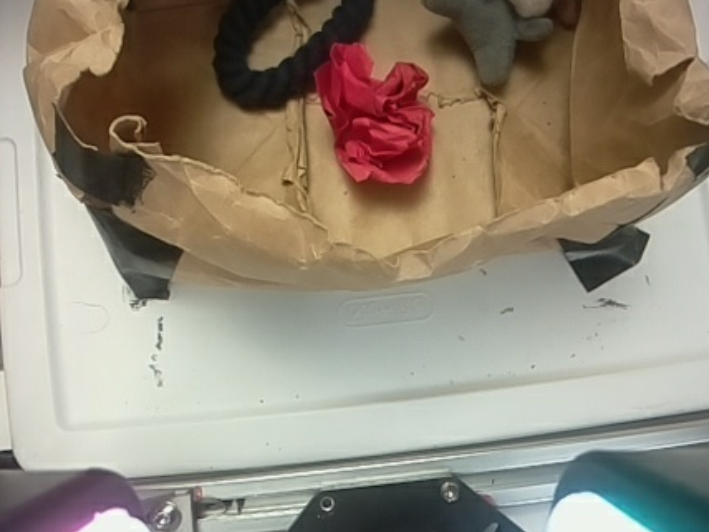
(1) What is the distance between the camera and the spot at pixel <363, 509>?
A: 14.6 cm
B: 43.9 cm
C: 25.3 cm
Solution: C: 25.3 cm
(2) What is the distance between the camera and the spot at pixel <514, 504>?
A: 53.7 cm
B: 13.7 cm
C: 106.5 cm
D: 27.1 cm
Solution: D: 27.1 cm
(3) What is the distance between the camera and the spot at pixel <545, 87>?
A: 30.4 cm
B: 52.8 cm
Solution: A: 30.4 cm
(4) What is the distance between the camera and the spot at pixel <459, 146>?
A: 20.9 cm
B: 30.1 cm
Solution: B: 30.1 cm
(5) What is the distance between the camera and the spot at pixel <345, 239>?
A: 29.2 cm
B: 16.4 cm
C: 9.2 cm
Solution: A: 29.2 cm
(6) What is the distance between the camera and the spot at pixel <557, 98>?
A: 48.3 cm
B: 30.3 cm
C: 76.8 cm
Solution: B: 30.3 cm
